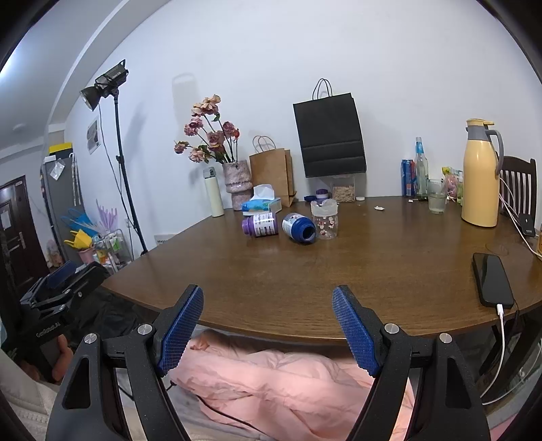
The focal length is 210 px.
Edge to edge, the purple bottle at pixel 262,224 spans 6.3 centimetres.
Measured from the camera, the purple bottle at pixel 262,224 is 58.1 centimetres away.
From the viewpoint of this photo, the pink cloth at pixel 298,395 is 19.5 centimetres away.
